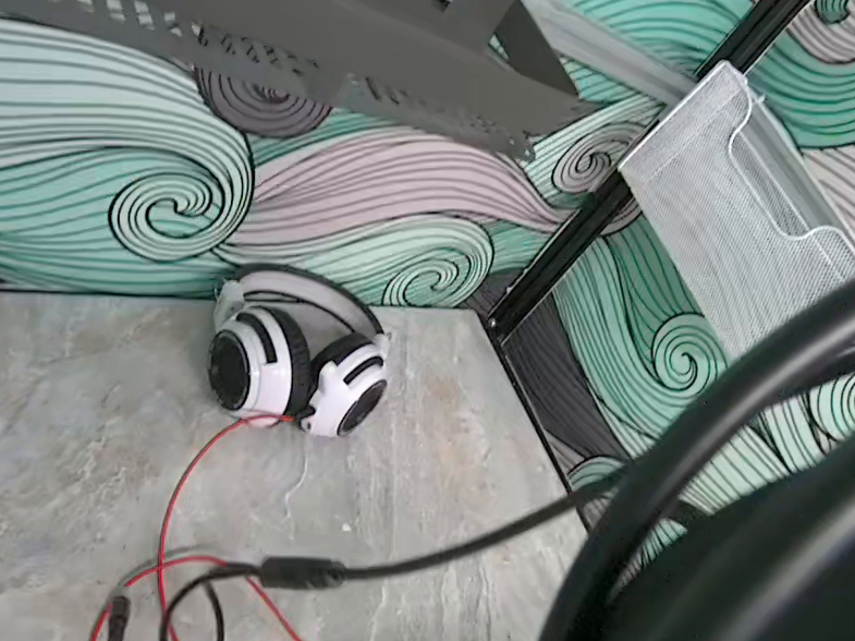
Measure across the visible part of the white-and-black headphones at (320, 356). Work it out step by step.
Real size ≈ 15.1 cm
Opposite edges: (216, 330), (386, 373)
Apparent size = √((386 − 216)² + (373 − 330)²) = 175 px
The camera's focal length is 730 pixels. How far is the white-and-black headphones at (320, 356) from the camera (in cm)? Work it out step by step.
Depth = focal length × real size ÷ apparent size = 730 × 15.1 ÷ 175 = 63.0 cm
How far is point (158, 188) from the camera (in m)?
0.635
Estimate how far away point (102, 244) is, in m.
0.649
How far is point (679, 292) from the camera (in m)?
0.889
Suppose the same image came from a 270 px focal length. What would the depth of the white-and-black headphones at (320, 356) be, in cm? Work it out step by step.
Depth = focal length × real size ÷ apparent size = 270 × 15.1 ÷ 175 = 23.3 cm
